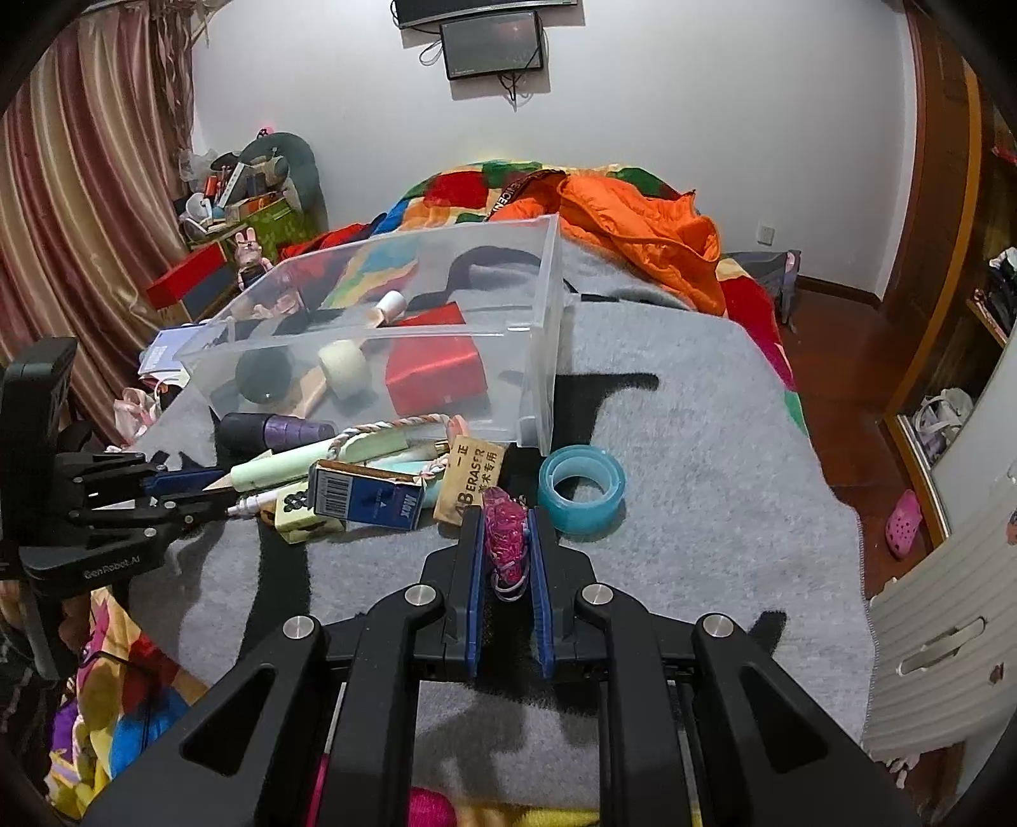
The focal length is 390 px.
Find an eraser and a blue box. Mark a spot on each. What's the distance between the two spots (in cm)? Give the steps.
Eraser: pixel (471, 484), depth ≈ 16.9 cm
Blue box: pixel (372, 497), depth ≈ 16.6 cm
Offset across the image ≈ 4.4 cm
Depth offset = 16.9 - 16.6 = 0.3 cm
Total distance = √(offset across the image² + depth offset²) = √(4.4² + 0.3²) = 4.4 cm
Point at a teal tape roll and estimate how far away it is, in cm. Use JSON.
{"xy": [582, 487], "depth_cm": 18.6}
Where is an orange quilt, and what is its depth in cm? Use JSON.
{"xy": [636, 223], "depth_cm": 45.4}
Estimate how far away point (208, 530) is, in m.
0.179
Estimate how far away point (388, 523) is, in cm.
17.1
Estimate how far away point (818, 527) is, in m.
0.142
